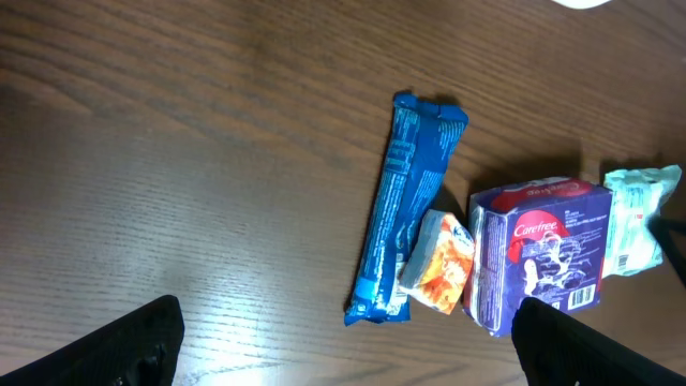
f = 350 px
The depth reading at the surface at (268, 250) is 281 mm.
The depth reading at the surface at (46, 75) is 215 mm.
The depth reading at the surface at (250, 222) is 272 mm.
